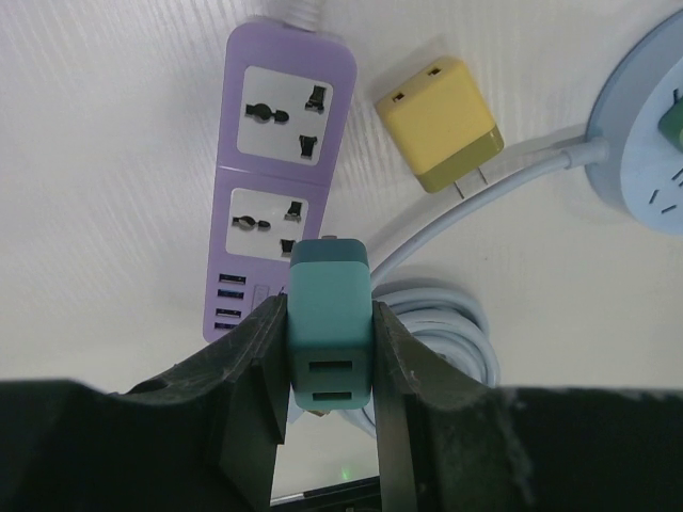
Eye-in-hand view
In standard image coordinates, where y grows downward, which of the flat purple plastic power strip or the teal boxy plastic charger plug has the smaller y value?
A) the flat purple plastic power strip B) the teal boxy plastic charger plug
A
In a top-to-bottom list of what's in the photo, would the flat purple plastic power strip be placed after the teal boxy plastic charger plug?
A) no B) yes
A
